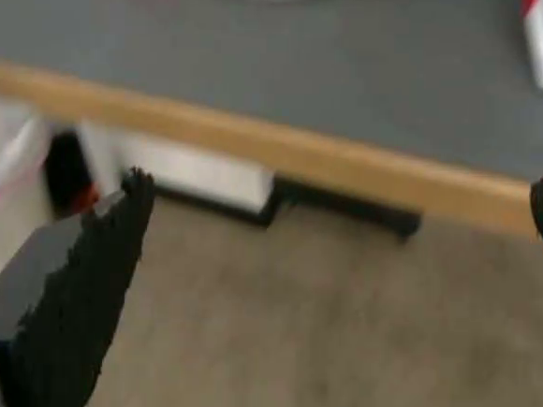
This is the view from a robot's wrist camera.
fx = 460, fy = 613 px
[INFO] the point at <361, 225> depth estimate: 1356 mm
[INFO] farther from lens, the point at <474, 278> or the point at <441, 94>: the point at <474, 278>
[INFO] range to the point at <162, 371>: 1100 mm
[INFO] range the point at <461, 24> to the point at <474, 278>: 986 mm
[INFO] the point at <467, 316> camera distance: 1150 mm
